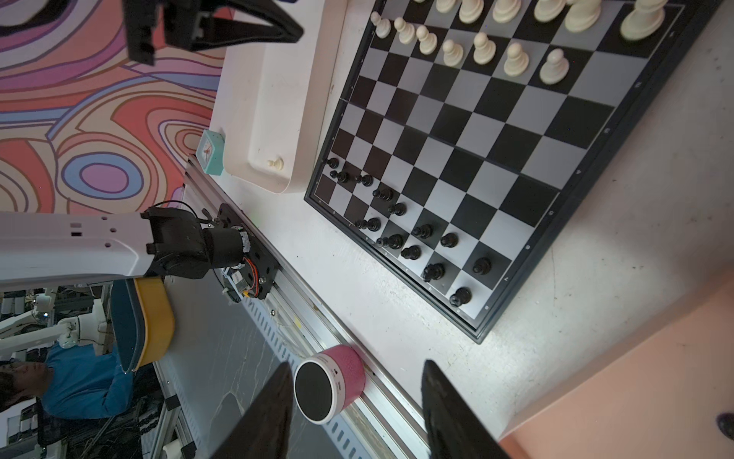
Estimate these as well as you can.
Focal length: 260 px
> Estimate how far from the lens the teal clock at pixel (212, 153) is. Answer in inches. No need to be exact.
19 inches
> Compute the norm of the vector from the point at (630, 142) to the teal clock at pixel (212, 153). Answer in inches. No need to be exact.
22 inches
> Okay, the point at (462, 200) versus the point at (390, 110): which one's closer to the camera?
The point at (462, 200)
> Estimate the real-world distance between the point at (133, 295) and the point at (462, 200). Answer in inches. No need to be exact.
30 inches
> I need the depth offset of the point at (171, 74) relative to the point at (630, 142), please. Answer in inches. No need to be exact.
14 inches
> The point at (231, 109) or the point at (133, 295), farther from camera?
The point at (133, 295)
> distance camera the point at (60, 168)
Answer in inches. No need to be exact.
19 inches
